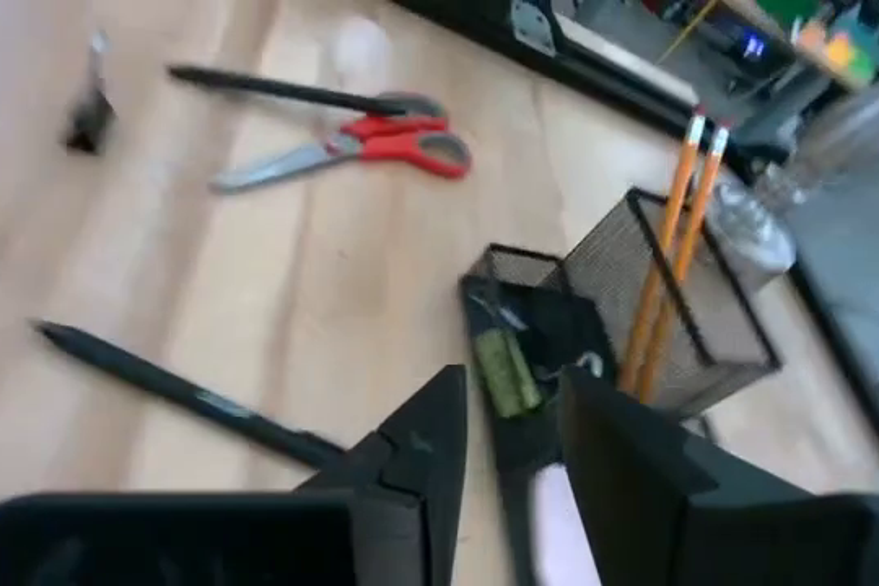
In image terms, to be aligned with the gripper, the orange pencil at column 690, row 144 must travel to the left.
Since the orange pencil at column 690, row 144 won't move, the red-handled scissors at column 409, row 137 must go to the right in the image to meet it.
